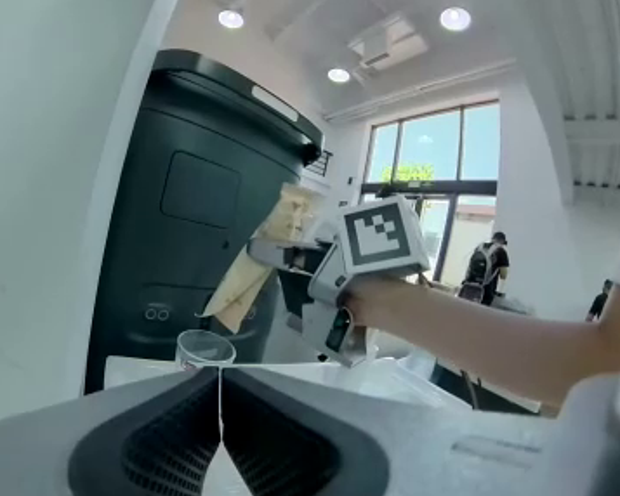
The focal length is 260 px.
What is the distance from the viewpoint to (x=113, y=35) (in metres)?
0.109

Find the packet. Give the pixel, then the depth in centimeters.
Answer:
(235, 293), 32.8 centimeters

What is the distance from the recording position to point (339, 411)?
77 mm

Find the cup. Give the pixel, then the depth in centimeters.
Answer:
[204, 354], 32.9 centimeters

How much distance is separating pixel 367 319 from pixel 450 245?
5751 mm

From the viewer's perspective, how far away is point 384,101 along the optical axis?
18.805 feet

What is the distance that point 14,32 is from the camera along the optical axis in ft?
0.209

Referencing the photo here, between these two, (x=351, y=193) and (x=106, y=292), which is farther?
(x=351, y=193)

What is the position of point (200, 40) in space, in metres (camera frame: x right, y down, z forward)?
(-1.844, -4.146, 4.037)

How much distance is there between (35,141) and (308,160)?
0.679 metres

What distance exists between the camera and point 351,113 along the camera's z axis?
20.933ft

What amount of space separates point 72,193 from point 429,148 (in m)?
6.506

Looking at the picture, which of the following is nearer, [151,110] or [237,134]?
[151,110]

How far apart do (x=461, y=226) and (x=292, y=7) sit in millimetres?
5234

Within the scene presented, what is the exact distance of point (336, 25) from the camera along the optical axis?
440.8 centimetres

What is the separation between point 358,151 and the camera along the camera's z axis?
6.552 m

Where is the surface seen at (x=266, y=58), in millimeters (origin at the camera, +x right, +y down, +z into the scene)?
(-693, -4195, 5044)

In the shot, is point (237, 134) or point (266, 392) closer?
point (266, 392)

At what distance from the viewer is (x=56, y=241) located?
112 millimetres
